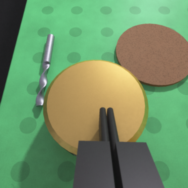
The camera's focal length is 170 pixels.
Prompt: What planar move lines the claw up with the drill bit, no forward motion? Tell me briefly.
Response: About 2.4 inches left and 0.5 inches up.

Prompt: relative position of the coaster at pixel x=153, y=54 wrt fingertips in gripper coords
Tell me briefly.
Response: Estimate: 2.3 inches right, 1.0 inches up and 3.6 inches forward.

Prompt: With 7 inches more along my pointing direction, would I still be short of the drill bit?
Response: No.

